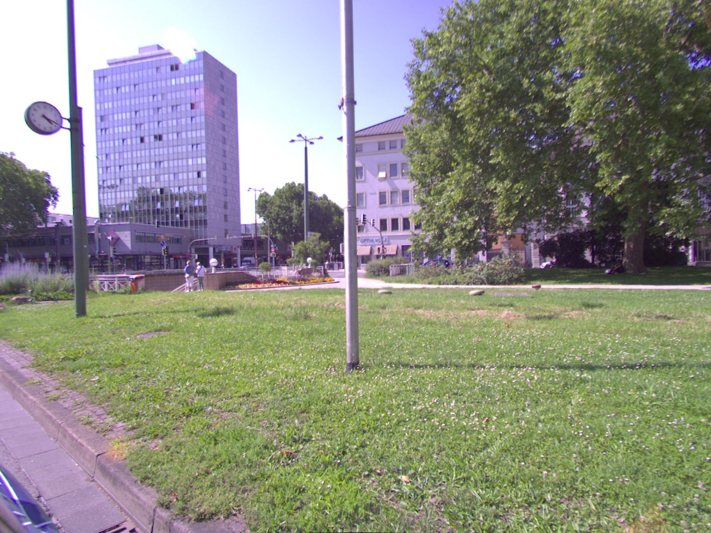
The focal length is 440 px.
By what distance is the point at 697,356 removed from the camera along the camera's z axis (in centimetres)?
508

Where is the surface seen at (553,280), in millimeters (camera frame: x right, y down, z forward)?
(10903, 750, 24249)

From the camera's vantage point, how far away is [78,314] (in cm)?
1165

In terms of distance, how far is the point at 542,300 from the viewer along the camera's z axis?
11.8m

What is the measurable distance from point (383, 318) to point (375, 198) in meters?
54.8

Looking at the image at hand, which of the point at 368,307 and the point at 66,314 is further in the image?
the point at 66,314

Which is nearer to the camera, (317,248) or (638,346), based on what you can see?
(638,346)

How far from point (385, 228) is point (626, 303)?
51.8 meters

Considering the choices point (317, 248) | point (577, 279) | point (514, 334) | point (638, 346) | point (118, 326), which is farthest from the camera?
point (317, 248)

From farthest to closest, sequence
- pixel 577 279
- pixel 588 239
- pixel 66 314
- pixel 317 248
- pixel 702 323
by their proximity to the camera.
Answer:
pixel 317 248 > pixel 588 239 > pixel 577 279 > pixel 66 314 > pixel 702 323

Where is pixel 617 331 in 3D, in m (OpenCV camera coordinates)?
(3.83, 0.91, 6.44)

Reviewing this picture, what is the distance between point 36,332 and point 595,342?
10.1m

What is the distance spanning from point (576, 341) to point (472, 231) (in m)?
20.5

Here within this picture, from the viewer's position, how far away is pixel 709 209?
61.2ft

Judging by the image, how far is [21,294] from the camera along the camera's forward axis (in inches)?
768

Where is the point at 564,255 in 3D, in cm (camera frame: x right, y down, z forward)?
(1628, -88, 3437)

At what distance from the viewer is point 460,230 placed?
84.9 ft

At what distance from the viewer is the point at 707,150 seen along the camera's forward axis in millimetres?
18360

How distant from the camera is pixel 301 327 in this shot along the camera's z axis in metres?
7.62

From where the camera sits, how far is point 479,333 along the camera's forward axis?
6.65 m

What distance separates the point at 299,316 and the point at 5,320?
28.2ft

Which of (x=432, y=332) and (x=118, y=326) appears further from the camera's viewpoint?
(x=118, y=326)

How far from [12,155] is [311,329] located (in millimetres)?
86809
